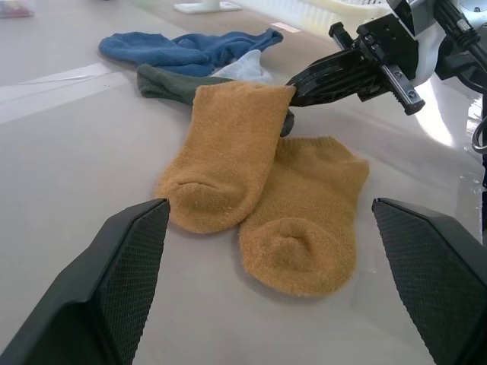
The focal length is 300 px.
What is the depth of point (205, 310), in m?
0.154
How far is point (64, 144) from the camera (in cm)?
23.2
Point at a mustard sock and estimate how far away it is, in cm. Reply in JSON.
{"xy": [297, 236], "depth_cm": 18.1}
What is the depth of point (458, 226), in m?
0.071
